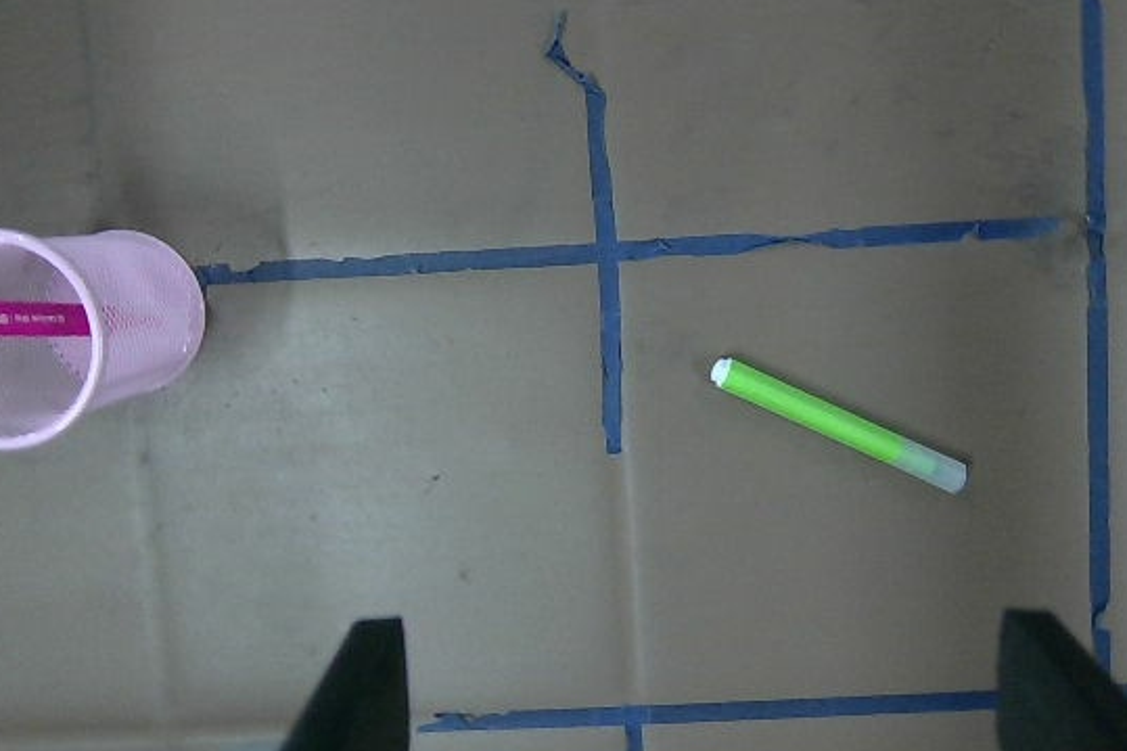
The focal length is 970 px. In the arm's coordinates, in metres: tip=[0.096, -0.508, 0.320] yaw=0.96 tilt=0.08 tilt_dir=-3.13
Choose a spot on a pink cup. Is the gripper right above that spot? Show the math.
Pink cup: at (28, 377)
Going straight down, the gripper lands at: (682, 382)
Offset right in the picture ≈ -0.308 m
Offset up in the picture ≈ 0.010 m
Picture right, in the arm's axes = (cos(yaw), sin(yaw)) = (cos(0.96), sin(0.96)) = (0.574, 0.819)
Picture up, in the arm's axes = (-sin(yaw), cos(yaw)) = (-0.819, 0.574)
Move = offset right × picture right + offset up × picture up = -0.308 × (0.574, 0.819) + 0.010 × (-0.819, 0.574) = (-0.185, -0.247) m
Target = tip + move = (0.096, -0.508) + (-0.185, -0.247) = (-0.089, -0.755) m
Distance to move = √((-0.185)² + (-0.247)²) = 0.309 m
Lined up (within 0.02 m)? 0.309 ≥ 0.02, so no
